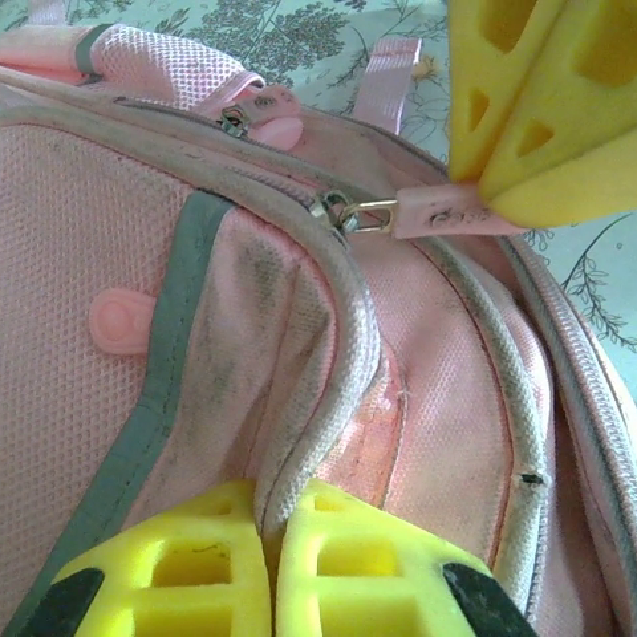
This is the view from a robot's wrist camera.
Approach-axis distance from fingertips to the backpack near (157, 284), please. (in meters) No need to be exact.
0.03 meters.
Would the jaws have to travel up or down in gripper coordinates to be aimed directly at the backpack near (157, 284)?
Up.
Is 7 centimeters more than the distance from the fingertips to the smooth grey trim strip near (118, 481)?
Yes.
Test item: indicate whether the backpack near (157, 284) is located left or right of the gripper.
Left.
